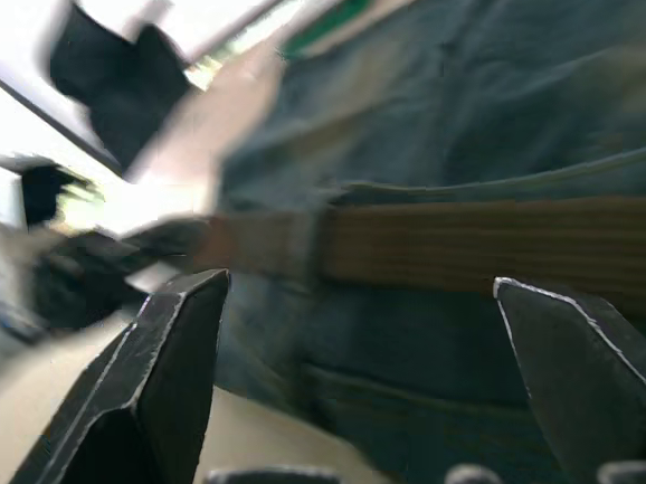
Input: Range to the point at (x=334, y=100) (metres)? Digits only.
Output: 0.376
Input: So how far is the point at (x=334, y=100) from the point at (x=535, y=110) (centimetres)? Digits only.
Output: 21.8
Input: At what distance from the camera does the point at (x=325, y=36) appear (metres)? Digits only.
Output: 0.516
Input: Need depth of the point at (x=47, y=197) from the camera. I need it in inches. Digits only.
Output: 10.3
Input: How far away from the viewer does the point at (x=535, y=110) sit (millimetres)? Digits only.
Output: 185
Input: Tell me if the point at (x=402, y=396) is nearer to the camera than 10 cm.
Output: no
